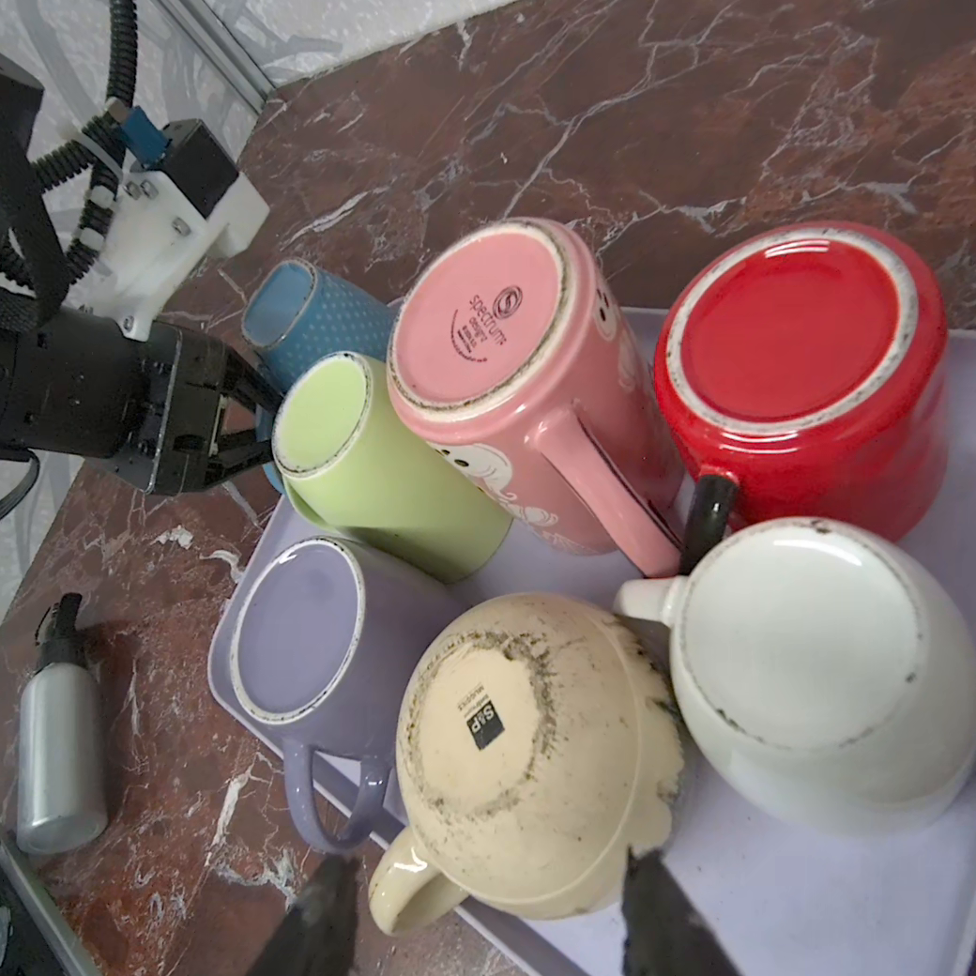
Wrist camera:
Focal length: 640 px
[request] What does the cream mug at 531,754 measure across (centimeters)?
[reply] My estimate is 8.8 centimetres.
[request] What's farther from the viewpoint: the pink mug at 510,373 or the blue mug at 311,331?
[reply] The blue mug, by depth.
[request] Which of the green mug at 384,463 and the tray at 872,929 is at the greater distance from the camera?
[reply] The farther one is the green mug.
